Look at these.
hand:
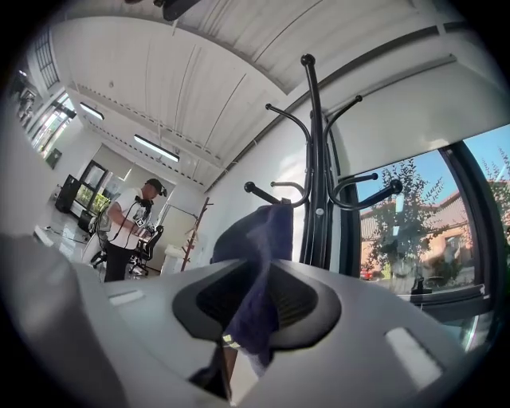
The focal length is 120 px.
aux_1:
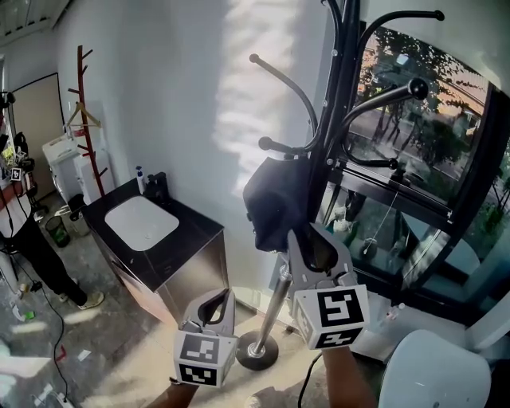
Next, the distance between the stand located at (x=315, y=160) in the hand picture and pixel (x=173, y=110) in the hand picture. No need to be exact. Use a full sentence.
Between the stand located at (x=315, y=160) in the hand picture and pixel (x=173, y=110) in the hand picture, the distance is 2.4 m.

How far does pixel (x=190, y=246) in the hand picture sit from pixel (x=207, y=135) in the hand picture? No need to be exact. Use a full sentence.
The direct distance between pixel (x=207, y=135) in the hand picture and pixel (x=190, y=246) in the hand picture works out to 1.8 m.

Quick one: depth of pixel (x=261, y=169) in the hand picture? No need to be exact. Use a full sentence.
The range from the camera to pixel (x=261, y=169) in the hand picture is 1.1 m.

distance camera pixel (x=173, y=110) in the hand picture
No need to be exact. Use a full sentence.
The distance between the lens and pixel (x=173, y=110) in the hand picture is 1.4 m.

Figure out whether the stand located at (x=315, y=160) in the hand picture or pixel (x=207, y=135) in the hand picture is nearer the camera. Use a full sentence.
Checking pixel (x=207, y=135) in the hand picture against the stand located at (x=315, y=160) in the hand picture, the one with less depth is the stand located at (x=315, y=160) in the hand picture.

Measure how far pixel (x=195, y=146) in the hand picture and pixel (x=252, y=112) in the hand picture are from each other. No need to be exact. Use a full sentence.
The segment joining pixel (x=195, y=146) in the hand picture and pixel (x=252, y=112) in the hand picture has a length of 1.4 m.

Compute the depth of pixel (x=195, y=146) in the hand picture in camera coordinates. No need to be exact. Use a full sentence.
From the lens, pixel (x=195, y=146) in the hand picture is about 2.1 m away.

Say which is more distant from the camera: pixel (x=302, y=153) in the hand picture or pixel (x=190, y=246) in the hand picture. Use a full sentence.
Of pixel (x=302, y=153) in the hand picture and pixel (x=190, y=246) in the hand picture, the camera is farther from pixel (x=190, y=246) in the hand picture.

